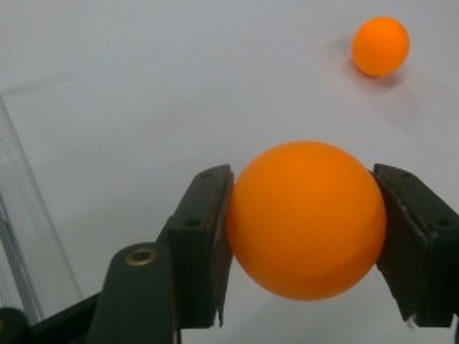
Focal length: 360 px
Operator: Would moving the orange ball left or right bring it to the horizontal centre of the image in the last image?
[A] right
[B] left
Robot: [B] left
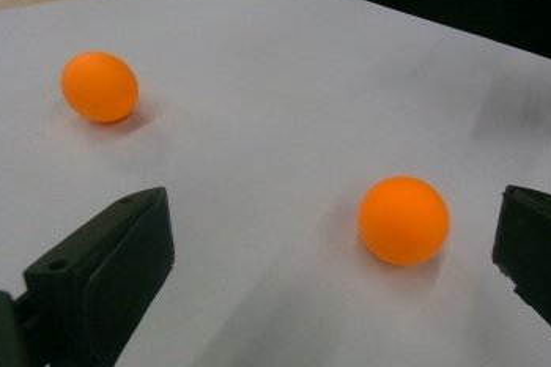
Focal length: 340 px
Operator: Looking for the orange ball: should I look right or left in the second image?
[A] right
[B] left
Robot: [A] right
